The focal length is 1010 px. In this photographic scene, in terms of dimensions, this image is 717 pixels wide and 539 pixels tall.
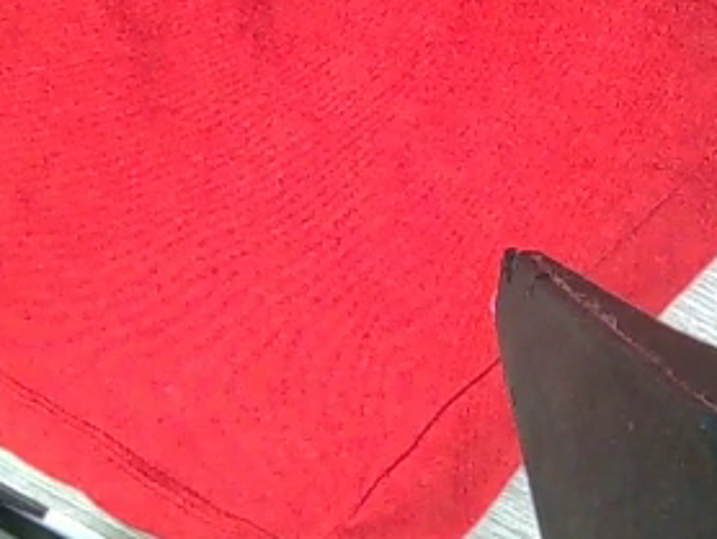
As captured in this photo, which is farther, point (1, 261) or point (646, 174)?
point (1, 261)

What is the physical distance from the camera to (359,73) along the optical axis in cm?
25.4

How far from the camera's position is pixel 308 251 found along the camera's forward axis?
0.288 m

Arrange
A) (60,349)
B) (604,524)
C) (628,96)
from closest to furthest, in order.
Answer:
(604,524) → (628,96) → (60,349)

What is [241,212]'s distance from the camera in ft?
0.929

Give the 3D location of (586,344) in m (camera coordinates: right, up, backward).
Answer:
(0.025, -0.008, -0.118)

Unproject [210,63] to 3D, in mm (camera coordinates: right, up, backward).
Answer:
(-39, 54, -257)

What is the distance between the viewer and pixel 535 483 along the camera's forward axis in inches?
5.45

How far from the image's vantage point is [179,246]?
0.959 feet

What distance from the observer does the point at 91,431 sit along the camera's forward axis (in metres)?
0.342

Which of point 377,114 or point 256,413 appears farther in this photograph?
point 256,413

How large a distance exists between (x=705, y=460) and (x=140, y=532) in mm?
311

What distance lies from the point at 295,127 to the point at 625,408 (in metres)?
0.171

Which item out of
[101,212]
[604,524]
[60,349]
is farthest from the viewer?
[60,349]

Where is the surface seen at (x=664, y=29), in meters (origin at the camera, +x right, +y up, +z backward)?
(0.070, 0.056, -0.239)

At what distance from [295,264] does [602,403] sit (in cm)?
18.3

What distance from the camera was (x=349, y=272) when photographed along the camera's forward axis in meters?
0.290

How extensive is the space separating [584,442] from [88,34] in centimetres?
18.5

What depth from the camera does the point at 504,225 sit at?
27.5 cm

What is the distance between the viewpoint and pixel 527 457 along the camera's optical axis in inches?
5.62

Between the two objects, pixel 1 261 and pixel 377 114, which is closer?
pixel 377 114

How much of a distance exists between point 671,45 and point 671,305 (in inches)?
2.97

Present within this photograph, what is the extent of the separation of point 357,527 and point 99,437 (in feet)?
0.298
